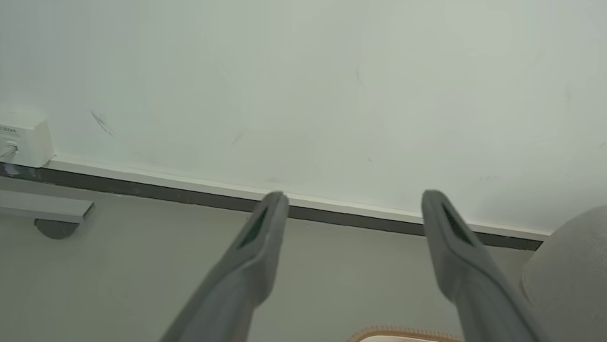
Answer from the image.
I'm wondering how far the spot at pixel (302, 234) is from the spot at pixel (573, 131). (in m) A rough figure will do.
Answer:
About 0.63 meters
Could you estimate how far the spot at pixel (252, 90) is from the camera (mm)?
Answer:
About 635 millimeters
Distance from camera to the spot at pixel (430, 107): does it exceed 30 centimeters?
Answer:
Yes
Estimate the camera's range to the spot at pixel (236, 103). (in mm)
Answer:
About 651 millimeters
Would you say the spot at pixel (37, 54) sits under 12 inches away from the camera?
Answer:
No
